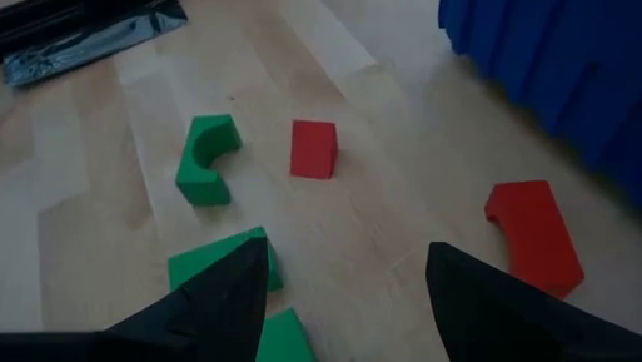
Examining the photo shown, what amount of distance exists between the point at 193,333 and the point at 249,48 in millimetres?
365

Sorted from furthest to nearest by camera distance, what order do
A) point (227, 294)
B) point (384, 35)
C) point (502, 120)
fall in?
point (384, 35), point (502, 120), point (227, 294)

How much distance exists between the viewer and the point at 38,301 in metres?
0.263

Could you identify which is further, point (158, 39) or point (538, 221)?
point (158, 39)

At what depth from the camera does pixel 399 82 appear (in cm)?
33.9

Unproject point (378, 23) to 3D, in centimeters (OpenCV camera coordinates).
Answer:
(5.4, -14.9, 38.7)

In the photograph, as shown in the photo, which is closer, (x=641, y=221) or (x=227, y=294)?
(x=227, y=294)

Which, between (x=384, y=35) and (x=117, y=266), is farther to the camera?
(x=384, y=35)

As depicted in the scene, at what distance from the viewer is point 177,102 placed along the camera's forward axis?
14.09 inches

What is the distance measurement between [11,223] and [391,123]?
11.89 inches

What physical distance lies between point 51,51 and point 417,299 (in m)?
0.430

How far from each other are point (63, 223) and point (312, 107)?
8.32 inches

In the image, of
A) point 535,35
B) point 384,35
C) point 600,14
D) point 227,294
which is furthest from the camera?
point 384,35

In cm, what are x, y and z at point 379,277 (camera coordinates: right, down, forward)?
(3.6, 5.8, 24.7)

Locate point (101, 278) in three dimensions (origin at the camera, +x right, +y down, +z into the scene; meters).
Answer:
(-0.148, 0.066, 0.268)

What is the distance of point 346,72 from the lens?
1.161ft

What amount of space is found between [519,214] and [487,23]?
13.3 cm

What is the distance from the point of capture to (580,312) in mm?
69

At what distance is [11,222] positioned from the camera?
0.995 feet

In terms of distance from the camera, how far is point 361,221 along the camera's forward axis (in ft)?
0.886

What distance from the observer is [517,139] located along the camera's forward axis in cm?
29.3

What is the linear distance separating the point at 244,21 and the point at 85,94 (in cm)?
17.0

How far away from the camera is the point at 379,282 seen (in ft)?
0.805
